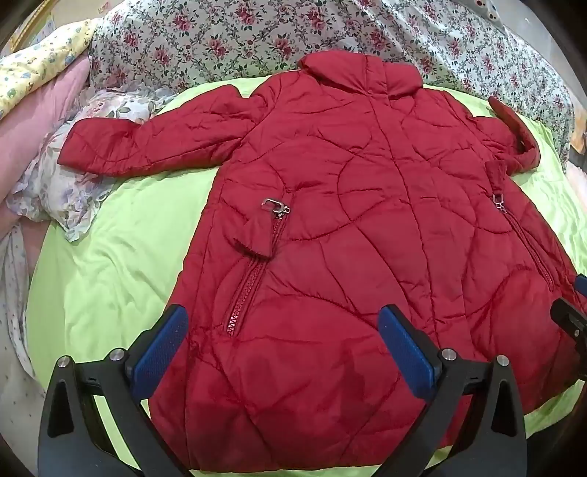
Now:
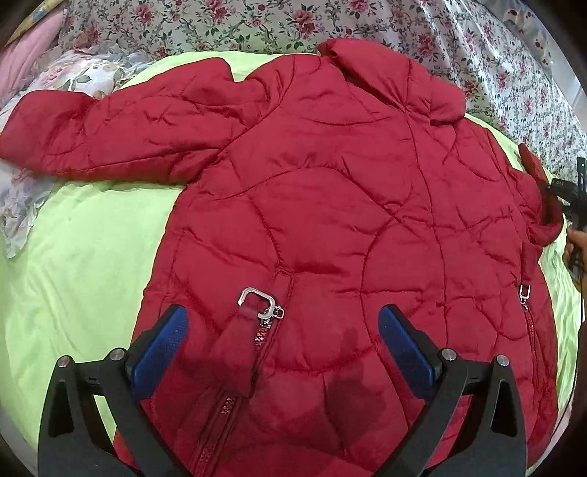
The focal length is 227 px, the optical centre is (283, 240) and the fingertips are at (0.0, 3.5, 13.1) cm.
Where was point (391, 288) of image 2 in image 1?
[359, 190]
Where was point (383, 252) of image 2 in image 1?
[350, 172]
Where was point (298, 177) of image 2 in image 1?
[291, 143]
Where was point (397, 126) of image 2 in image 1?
[360, 105]
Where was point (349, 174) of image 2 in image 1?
[323, 136]
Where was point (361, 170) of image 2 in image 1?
[332, 134]
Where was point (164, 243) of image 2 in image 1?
[210, 197]
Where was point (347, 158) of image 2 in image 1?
[321, 128]
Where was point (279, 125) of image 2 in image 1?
[275, 119]
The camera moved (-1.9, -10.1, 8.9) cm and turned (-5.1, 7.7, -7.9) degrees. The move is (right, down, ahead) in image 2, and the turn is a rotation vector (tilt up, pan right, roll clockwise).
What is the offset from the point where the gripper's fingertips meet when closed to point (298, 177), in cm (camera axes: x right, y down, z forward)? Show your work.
Same point in image 1: (291, 143)
Lens distortion: too large to triangulate
Estimated depth: about 17.8 cm
Right of the camera: about 1.2 cm
Down from the camera: about -5.1 cm
From the fingertips = (right, down, depth) - fingertips = (1.2, -5.1, 17.8) - (0.0, 3.5, 13.1) = (1.2, -8.6, 4.7) cm
Would the fingertips close on that exact spot? no
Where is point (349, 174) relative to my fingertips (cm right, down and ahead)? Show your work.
Same point in image 1: (323, 136)
Lens distortion: too large to triangulate
Estimated depth: about 18.3 cm
Right of the camera: about 5.7 cm
Down from the camera: about -5.7 cm
From the fingertips = (right, down, depth) - fingertips = (5.7, -5.7, 18.3) - (0.0, 3.5, 13.1) = (5.7, -9.2, 5.2) cm
Would the fingertips close on that exact spot? no
